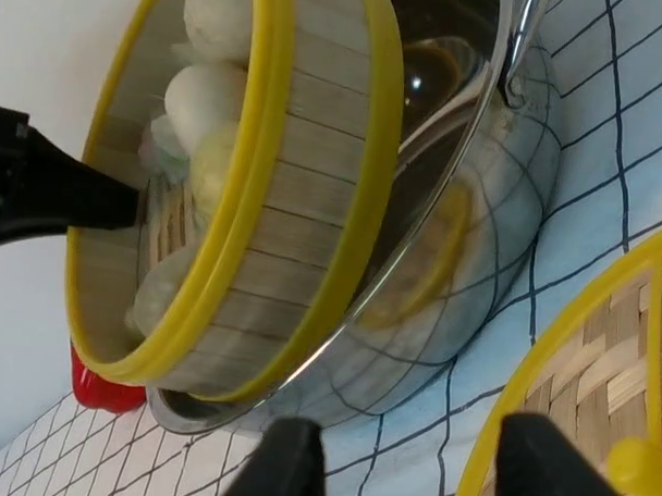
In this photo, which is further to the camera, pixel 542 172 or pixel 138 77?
pixel 138 77

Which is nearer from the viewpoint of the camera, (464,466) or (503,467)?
(503,467)

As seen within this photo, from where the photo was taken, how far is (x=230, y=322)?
0.39 metres

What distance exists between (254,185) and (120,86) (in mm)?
229

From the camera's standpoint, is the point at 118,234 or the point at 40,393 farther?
the point at 40,393

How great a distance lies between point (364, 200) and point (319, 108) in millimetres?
41

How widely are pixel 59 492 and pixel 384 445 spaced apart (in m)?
0.44

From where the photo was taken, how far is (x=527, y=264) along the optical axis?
422 millimetres

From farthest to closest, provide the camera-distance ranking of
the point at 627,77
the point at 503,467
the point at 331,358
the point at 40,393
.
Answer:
the point at 40,393 > the point at 627,77 > the point at 331,358 > the point at 503,467

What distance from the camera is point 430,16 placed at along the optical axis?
53.3 cm

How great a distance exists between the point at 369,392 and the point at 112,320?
0.549 ft

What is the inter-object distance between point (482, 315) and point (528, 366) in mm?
53

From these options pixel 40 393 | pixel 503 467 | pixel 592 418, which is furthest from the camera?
pixel 40 393

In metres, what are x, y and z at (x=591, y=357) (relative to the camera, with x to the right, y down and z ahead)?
(0.088, 0.037, 0.330)

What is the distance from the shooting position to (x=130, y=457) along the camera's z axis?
705mm

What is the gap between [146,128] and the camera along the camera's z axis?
0.57 meters

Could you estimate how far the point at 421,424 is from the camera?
1.398 ft

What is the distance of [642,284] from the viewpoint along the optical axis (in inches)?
13.08

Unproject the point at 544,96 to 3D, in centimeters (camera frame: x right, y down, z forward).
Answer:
(9.3, -6.6, 42.4)

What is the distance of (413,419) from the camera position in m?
0.43

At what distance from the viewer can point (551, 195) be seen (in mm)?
438

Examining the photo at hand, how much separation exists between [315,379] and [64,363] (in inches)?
21.94

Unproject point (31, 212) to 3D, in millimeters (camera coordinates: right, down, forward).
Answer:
(-157, -19, 525)
